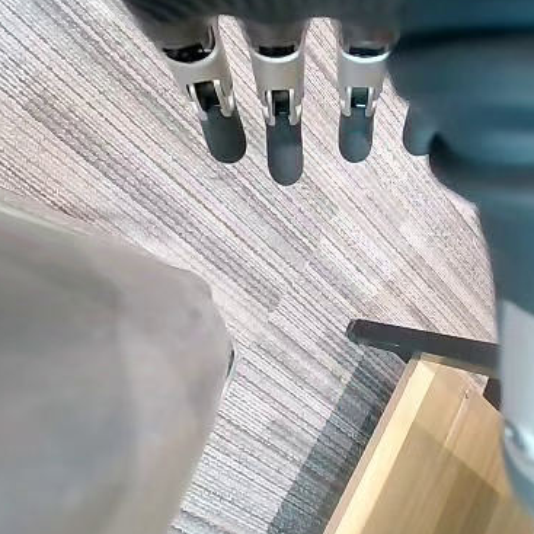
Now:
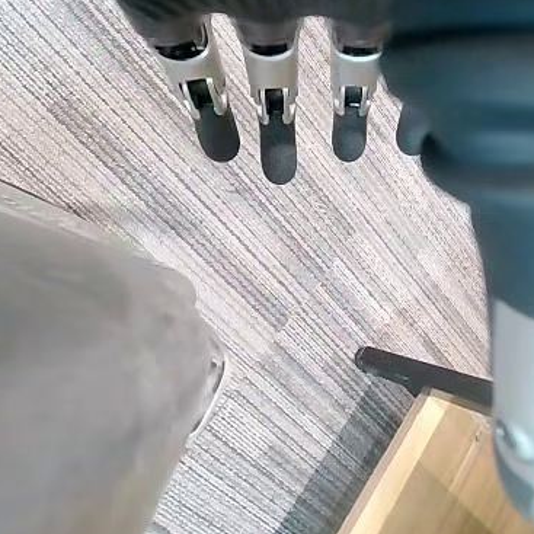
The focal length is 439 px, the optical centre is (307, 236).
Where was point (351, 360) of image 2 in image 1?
[343, 333]
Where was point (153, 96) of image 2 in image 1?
[128, 87]
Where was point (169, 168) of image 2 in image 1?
[150, 158]
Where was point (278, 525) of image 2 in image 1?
[286, 494]
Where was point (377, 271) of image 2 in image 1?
[362, 246]
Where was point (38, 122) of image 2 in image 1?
[15, 121]
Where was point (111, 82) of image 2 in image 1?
[84, 75]
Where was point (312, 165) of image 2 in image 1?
hidden
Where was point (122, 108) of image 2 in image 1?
[98, 101]
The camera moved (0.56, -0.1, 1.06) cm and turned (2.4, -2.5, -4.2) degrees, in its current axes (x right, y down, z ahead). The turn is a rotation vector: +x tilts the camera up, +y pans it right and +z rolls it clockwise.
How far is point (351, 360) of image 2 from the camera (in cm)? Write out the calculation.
In image 1: (343, 333)
Lens distortion: small
With the camera's turn undone = (343, 333) rotated by (-2.4, 2.5, 4.2) degrees = (355, 356)
Parallax in x = 355 - 351 = 4 px, too small to triangulate
Depth by eye ≈ 50.5 cm
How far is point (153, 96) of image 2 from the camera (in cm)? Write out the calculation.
In image 1: (128, 87)
Lens distortion: small
With the camera's turn undone = (128, 87) rotated by (-2.4, 2.5, 4.2) degrees = (163, 98)
Parallax in x = 163 - 153 = 10 px
Pixels from centre = 163 - 307 = -144 px
Depth = (focal length · move right - pixels from centre · move ahead) / parallax = (439 · 0.56 - (-144) · 1.06) / 10 = (245.84 - (-152.64)) / 10 = 398.48 / 10 = 39.8 cm
